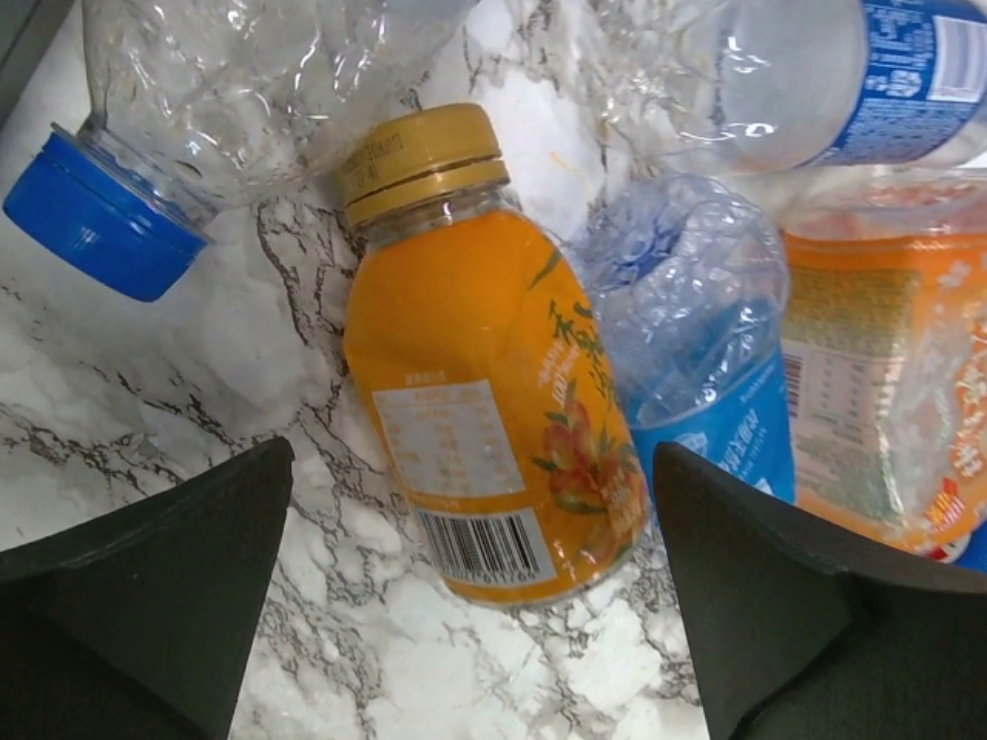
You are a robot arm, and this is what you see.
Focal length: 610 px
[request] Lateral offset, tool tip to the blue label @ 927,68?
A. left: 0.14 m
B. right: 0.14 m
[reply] B
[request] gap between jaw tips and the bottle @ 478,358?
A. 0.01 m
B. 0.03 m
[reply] B
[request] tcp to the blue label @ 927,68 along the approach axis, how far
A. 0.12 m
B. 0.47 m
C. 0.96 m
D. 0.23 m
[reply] A
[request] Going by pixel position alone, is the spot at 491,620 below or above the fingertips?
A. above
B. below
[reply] B
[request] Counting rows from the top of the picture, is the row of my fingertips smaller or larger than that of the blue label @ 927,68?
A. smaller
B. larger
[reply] B
